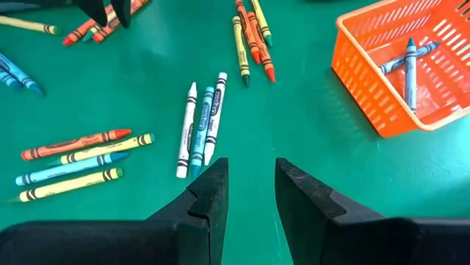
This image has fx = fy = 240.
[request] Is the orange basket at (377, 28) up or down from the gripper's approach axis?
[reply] up
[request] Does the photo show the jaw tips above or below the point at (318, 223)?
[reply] above
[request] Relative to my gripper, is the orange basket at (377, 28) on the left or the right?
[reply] right
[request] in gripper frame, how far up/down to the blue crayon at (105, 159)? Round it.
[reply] 4 cm down
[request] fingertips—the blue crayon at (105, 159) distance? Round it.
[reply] about 15 cm
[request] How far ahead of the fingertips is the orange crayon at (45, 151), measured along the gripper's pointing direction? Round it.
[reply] about 9 cm
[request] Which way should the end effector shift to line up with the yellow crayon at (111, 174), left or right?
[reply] left
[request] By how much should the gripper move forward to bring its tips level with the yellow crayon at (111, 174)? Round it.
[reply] about 8 cm
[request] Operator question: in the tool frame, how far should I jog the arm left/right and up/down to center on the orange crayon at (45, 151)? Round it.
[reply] 17 cm to the left; 3 cm down
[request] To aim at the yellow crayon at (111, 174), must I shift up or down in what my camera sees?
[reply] down
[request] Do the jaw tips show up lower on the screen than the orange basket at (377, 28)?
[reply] yes
